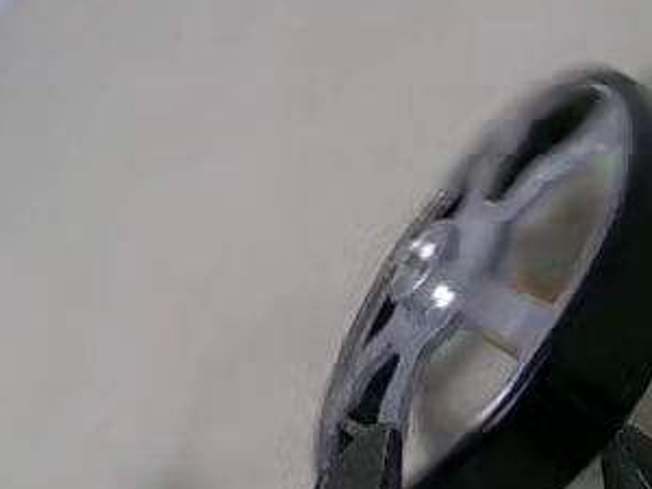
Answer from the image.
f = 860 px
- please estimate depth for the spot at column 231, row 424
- 20.2 centimetres.
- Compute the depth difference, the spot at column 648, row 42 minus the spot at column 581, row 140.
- 3.1 centimetres.
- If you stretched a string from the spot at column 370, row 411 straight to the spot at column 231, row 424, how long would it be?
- 8.1 centimetres.
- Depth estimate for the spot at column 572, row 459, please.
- 8.9 centimetres.
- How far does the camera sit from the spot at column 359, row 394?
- 13.2 centimetres.
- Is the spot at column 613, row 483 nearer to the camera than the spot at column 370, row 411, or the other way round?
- The spot at column 613, row 483.
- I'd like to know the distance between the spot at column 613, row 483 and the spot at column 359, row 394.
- 5.3 centimetres.
